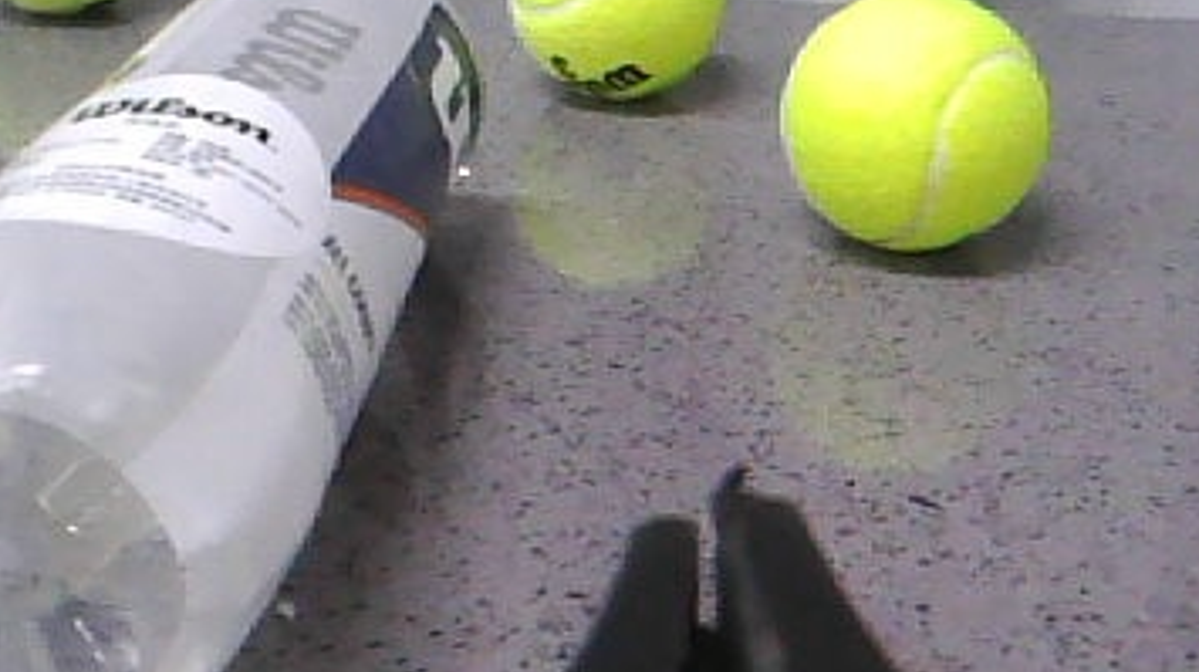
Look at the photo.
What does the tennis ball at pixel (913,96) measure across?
That'd be about 6.4 cm.
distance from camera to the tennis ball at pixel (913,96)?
Its depth is about 39.6 cm.
